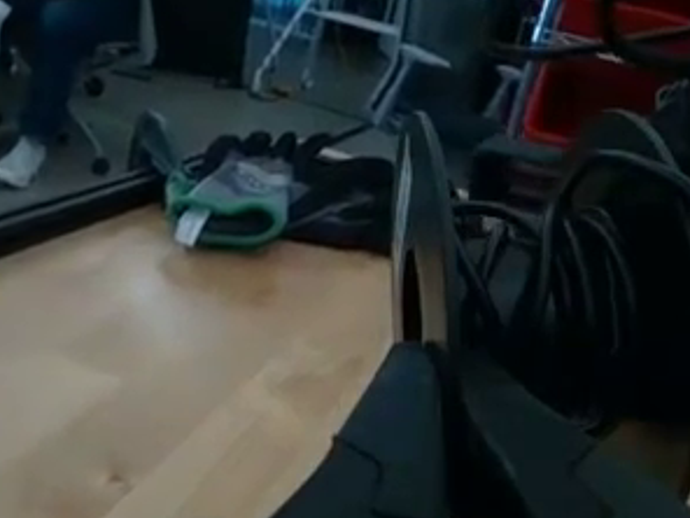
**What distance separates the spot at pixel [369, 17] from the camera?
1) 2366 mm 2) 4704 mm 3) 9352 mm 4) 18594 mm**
2)

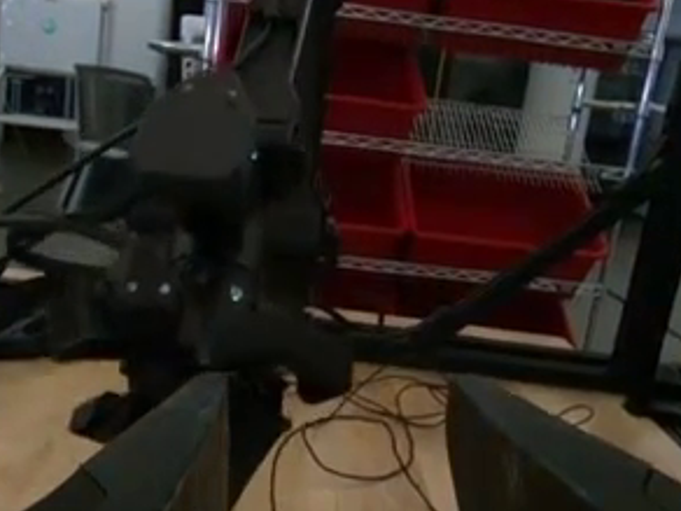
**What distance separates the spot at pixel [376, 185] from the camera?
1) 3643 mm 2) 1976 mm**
2)

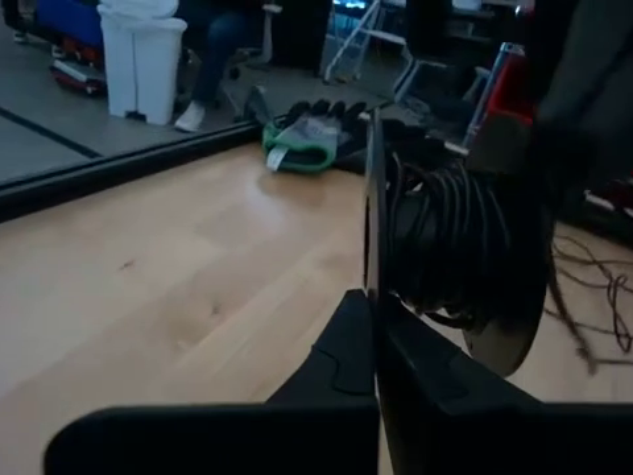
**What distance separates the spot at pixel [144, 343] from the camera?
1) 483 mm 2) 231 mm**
2)

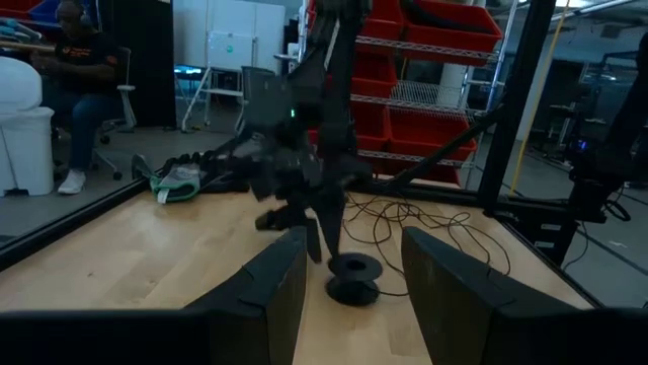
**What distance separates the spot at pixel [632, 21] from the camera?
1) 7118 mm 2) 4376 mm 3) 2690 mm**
2)

